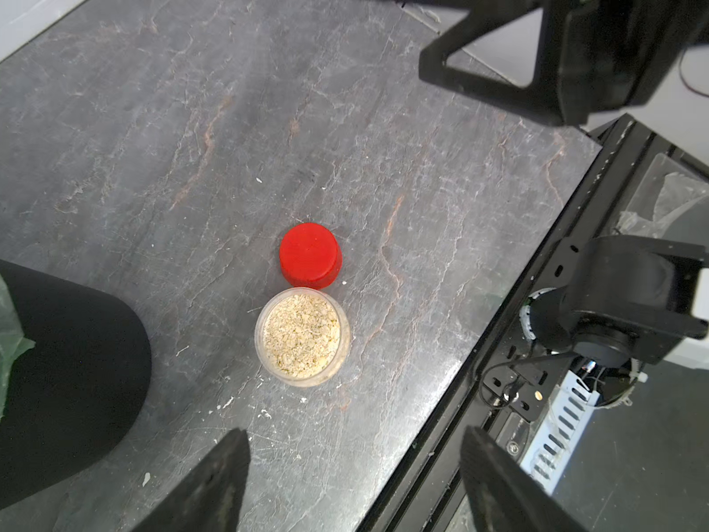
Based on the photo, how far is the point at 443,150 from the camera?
39.7 centimetres

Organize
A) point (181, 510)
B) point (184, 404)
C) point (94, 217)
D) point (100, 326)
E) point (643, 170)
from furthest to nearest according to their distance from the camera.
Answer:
point (643, 170), point (94, 217), point (184, 404), point (100, 326), point (181, 510)

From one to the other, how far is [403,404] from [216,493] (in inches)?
10.81

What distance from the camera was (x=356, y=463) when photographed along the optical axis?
30.2 centimetres

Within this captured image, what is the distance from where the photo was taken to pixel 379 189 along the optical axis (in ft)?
1.247

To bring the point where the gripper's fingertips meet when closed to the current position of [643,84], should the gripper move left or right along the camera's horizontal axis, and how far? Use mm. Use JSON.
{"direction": "right", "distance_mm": 91}

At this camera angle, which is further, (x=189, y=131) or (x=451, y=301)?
(x=189, y=131)

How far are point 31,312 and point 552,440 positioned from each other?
18.26 inches

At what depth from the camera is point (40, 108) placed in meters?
0.392

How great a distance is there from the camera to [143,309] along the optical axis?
33.2 centimetres

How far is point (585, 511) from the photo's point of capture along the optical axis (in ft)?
0.968

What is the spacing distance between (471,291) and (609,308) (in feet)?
0.468

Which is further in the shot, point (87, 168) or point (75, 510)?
point (87, 168)

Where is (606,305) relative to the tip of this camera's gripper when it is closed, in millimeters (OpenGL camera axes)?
(186, 24, -124)

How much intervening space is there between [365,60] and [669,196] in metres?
0.434

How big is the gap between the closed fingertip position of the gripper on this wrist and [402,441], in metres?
0.250

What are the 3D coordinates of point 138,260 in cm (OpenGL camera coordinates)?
(-25.1, 0.6, -34.6)

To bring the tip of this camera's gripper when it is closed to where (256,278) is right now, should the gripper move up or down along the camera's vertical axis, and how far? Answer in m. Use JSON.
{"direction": "up", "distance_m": 0.038}

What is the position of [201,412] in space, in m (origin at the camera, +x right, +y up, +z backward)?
(-0.159, -0.143, -0.308)

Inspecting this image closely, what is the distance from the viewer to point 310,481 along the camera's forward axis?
0.296 metres

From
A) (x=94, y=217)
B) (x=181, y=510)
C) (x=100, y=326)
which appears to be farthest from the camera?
(x=94, y=217)

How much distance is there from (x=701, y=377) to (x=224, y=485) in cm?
50.0

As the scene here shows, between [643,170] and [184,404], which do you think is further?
[643,170]

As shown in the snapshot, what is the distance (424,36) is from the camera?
1.464 ft

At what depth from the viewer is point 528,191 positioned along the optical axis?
1.269ft

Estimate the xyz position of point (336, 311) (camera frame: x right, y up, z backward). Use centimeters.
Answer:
(-1.6, -3.6, -25.1)

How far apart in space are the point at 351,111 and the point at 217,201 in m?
0.210
